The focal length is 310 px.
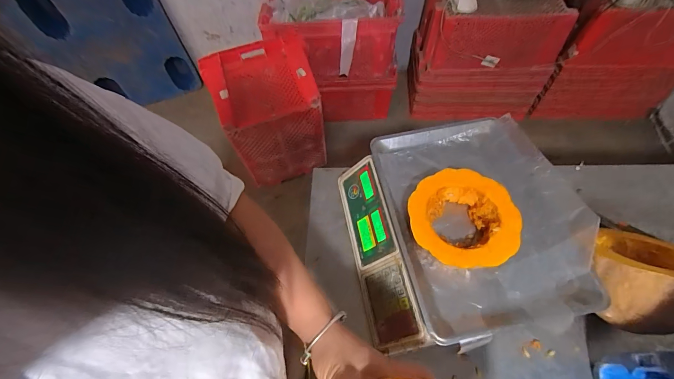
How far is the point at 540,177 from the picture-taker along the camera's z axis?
51.2 cm

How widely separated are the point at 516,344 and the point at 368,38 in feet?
4.205

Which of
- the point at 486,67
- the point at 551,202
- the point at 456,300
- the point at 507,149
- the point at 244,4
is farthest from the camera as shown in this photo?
the point at 244,4

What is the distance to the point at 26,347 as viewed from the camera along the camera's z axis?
0.138 metres

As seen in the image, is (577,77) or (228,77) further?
(577,77)

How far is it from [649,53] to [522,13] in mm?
662

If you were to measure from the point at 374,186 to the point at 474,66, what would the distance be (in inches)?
50.97

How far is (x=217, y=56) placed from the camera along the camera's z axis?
1.215 m

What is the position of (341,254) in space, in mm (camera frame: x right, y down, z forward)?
(7, 119, 564)

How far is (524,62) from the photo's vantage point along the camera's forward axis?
144.6cm

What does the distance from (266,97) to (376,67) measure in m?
0.662

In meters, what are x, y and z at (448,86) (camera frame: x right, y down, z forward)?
(0.595, -0.548, 1.634)

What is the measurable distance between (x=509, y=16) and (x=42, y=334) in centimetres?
171.4

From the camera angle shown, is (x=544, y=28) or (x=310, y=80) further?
(x=544, y=28)

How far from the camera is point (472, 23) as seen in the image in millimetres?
1363

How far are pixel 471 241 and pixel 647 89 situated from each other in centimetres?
212.8

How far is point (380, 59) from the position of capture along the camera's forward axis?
5.080ft

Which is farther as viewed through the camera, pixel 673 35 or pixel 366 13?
pixel 673 35

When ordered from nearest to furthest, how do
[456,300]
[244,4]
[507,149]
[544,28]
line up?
[456,300] → [507,149] → [544,28] → [244,4]

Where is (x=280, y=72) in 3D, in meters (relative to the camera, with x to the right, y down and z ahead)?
(-0.222, -0.459, 1.208)

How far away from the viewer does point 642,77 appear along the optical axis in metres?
1.529

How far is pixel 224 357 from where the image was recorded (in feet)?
0.650

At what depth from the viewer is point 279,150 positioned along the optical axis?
1.319 meters
